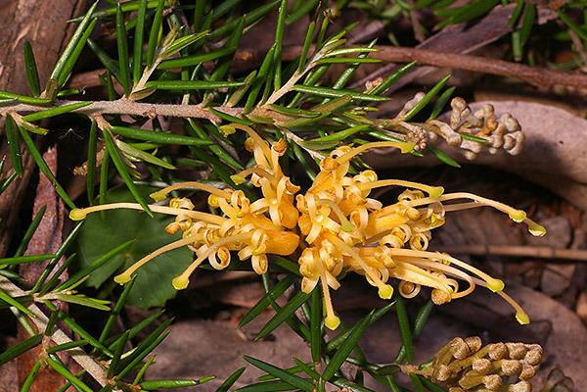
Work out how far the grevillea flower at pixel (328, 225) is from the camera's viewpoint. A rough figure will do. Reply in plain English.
Looks like 149 mm.

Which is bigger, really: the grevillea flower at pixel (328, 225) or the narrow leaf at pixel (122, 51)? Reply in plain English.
The grevillea flower, at its longest.

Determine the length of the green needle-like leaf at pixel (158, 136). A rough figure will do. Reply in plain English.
I'd put the green needle-like leaf at pixel (158, 136) at 13 mm.

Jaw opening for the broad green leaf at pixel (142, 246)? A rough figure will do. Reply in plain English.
16 mm or so.

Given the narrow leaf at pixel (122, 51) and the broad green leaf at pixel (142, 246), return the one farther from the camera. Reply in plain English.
I'd go with the broad green leaf.

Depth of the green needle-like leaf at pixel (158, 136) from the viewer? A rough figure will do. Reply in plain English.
Its depth is about 163 mm.

